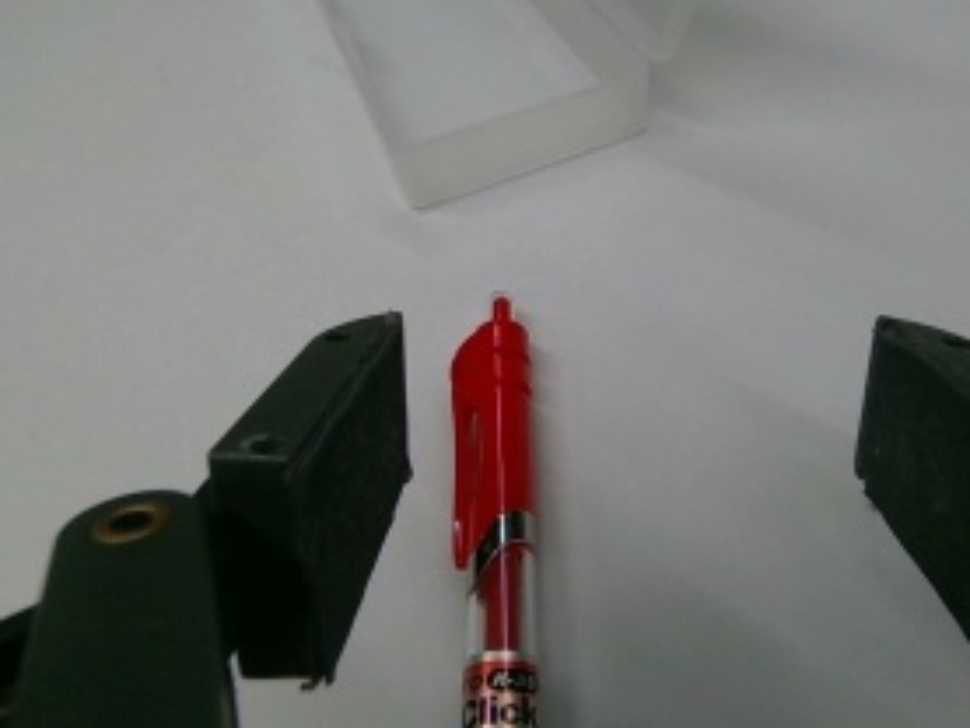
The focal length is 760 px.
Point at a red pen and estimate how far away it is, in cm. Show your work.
Pixel: (492, 365)
Opposite edges: (456, 513), (533, 512)
Span in the image = √((533 - 456)² + (513 - 512)²) = 77 px
Physical span ≈ 1.4 cm
Depth = focal length × physical span / span in the image = 760 × 1.4 / 77 = 13.8 cm
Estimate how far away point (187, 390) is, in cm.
16.8
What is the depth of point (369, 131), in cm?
22.6
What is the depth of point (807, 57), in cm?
22.8
